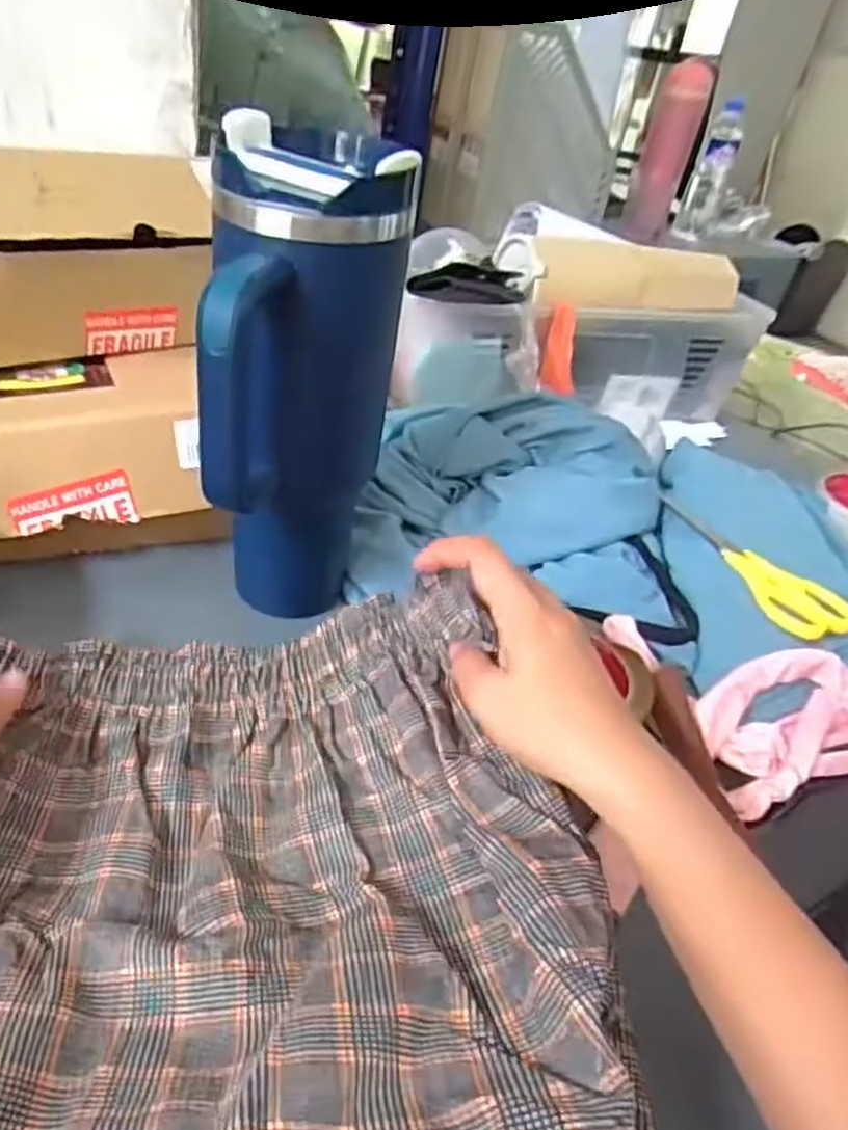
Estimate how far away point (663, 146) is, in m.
1.248
